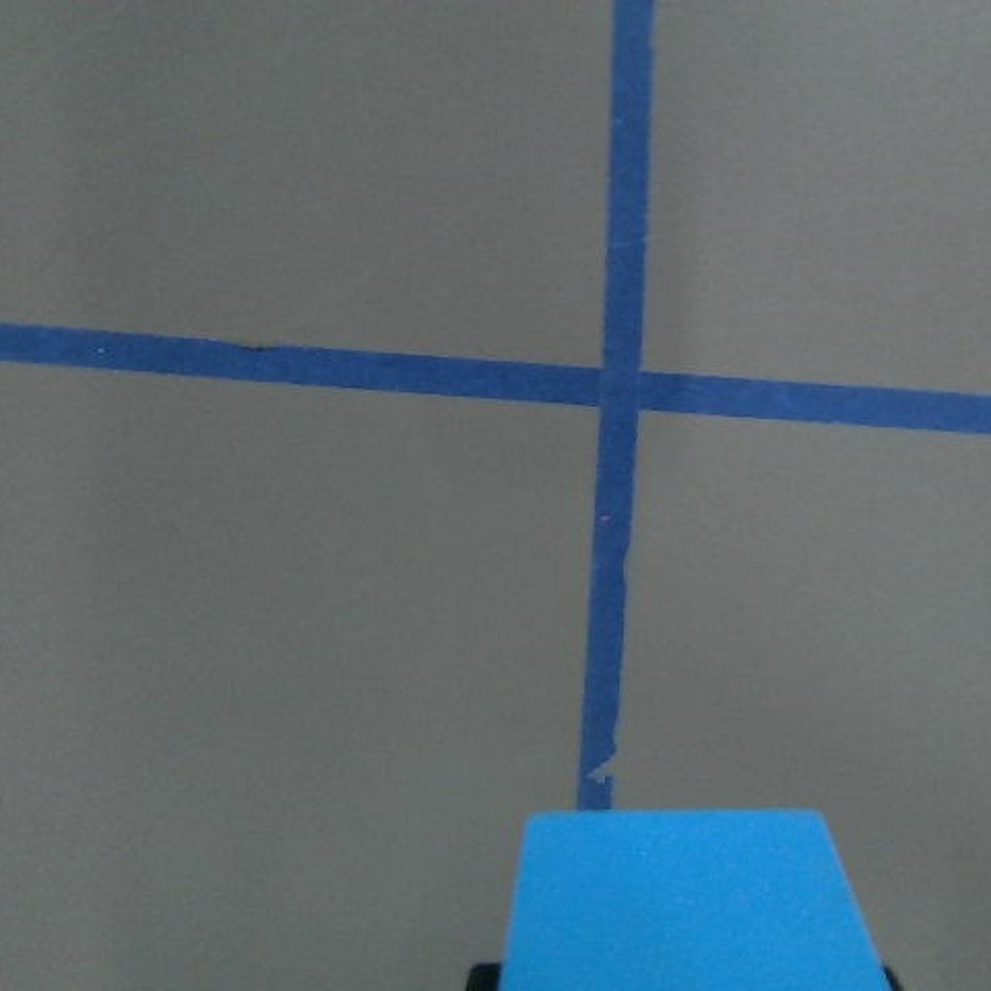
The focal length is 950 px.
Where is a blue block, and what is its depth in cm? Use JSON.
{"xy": [630, 899], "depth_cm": 13.2}
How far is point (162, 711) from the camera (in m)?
0.266
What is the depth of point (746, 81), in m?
0.230
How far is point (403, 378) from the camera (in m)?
0.247
